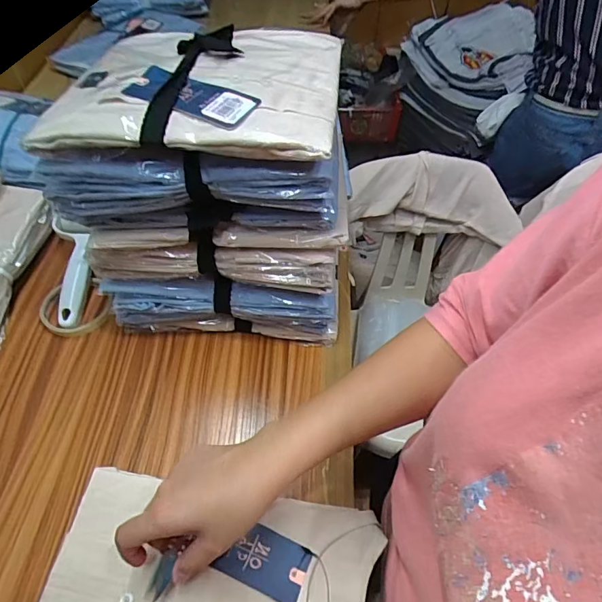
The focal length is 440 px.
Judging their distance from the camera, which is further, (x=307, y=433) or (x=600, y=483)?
(x=307, y=433)

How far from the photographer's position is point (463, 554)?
21.3cm

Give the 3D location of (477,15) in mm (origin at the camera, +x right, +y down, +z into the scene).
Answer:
(635, -1025, 1570)

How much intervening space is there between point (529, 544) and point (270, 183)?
0.30 m

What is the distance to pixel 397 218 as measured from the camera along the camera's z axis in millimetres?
992

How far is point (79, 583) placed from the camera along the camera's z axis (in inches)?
13.97

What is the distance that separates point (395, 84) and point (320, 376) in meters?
1.48

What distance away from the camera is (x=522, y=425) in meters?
0.20

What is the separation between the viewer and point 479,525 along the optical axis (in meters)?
0.21

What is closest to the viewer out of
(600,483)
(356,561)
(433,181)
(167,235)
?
(600,483)

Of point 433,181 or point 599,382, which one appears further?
point 433,181

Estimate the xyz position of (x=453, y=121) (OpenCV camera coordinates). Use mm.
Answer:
(520, -612, 1491)

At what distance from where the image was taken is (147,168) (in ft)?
1.21

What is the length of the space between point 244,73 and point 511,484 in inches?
14.31

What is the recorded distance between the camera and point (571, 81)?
0.93 m

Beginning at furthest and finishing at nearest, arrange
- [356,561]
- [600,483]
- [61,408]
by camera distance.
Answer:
[61,408] > [356,561] > [600,483]

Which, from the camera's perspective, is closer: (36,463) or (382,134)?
(36,463)

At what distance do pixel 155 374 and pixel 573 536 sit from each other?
43.8 cm

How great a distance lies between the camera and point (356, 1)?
1.06 metres

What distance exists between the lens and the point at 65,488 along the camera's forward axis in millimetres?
430

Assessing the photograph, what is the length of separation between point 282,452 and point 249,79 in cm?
30.7

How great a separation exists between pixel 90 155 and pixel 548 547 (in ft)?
1.29

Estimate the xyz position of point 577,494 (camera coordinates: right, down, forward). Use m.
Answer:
(0.112, 0.079, 0.178)
